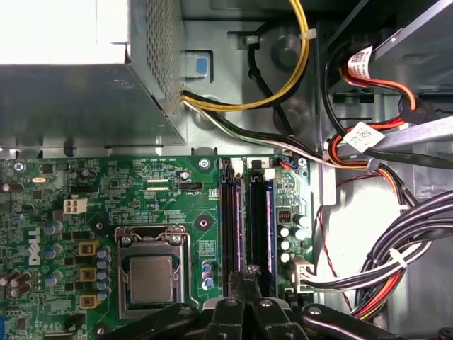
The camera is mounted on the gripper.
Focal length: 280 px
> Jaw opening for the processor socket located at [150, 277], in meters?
About 0.031 meters.
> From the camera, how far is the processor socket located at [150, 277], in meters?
About 0.197 meters.
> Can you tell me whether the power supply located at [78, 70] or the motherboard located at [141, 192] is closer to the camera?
The power supply.
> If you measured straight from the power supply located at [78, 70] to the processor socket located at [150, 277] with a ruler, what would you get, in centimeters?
About 16.3 centimeters.
